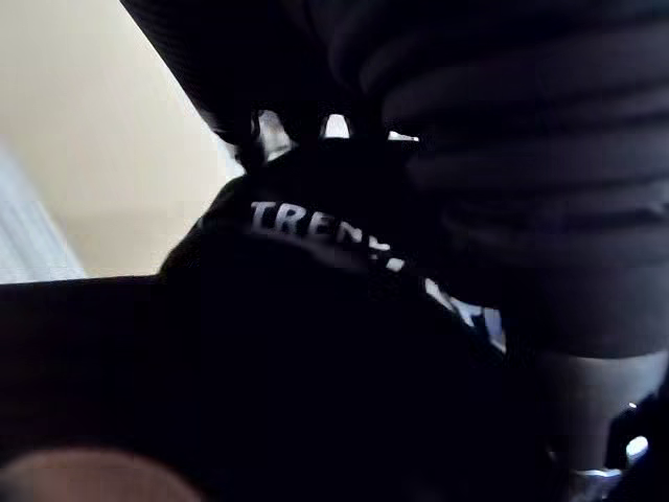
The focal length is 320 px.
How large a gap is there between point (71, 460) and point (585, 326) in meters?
0.13

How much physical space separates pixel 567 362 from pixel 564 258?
0.03 metres

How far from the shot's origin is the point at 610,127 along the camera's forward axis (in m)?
0.04

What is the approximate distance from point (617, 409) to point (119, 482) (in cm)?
12.0

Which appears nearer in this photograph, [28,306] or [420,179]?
[420,179]

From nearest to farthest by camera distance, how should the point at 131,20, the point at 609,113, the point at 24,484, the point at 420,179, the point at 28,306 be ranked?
the point at 609,113 < the point at 420,179 < the point at 24,484 < the point at 28,306 < the point at 131,20

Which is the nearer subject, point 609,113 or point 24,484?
point 609,113

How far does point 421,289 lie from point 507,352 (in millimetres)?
26

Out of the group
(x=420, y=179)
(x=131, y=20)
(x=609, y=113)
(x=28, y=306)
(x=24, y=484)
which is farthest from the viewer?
(x=131, y=20)

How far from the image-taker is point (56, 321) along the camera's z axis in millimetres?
105

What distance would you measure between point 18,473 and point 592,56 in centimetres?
15.7

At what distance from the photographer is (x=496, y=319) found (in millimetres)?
76

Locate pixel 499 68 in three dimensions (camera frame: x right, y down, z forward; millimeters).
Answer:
(23, -28, 46)

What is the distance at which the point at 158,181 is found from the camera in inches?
13.86

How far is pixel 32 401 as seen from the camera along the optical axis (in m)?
0.09

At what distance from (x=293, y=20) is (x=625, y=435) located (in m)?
0.11

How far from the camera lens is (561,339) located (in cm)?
6.1

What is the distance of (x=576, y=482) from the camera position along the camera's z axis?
72 mm

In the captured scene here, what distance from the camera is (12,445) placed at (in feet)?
0.29

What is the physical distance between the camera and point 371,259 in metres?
0.09

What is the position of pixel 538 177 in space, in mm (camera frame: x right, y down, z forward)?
(30, -13, 49)

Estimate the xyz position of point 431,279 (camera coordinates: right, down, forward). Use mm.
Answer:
(25, 5, 87)

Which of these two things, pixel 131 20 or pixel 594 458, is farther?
pixel 131 20
